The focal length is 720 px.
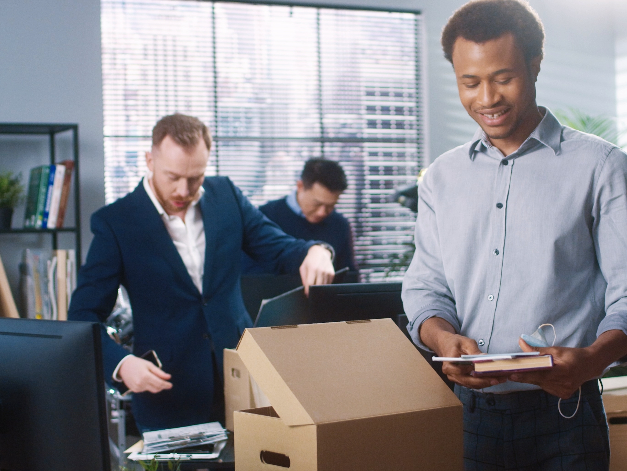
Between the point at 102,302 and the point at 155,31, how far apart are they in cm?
285

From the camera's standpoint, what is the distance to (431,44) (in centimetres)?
501

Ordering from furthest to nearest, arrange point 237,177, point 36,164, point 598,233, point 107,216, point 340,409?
point 237,177 > point 36,164 > point 107,216 > point 598,233 > point 340,409

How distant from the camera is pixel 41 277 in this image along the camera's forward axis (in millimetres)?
3679

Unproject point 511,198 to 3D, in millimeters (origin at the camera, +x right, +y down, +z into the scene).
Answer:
(406, -75, 1465)

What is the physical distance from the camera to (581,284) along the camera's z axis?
54.8 inches

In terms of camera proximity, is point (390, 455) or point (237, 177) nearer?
point (390, 455)

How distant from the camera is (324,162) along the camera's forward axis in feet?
13.3

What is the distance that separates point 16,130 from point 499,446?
323 cm

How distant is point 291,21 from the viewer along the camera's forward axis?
4896 millimetres

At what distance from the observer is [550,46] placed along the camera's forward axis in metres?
5.17

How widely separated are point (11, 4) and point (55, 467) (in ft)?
11.2

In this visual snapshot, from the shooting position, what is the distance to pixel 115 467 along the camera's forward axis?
8.52 ft

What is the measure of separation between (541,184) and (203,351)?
4.51 feet

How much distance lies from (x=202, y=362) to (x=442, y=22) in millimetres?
3498

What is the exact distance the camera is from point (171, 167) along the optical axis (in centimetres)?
241

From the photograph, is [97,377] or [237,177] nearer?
[97,377]

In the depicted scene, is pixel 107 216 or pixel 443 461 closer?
pixel 443 461

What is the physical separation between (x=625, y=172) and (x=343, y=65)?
381 cm

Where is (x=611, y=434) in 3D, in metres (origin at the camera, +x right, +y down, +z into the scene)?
(1.01, 0.67, 2.40)

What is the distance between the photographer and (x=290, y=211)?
4143mm

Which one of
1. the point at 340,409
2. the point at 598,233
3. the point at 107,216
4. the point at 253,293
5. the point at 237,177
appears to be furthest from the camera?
the point at 237,177

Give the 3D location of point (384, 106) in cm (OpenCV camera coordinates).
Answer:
(50, -91, 508)
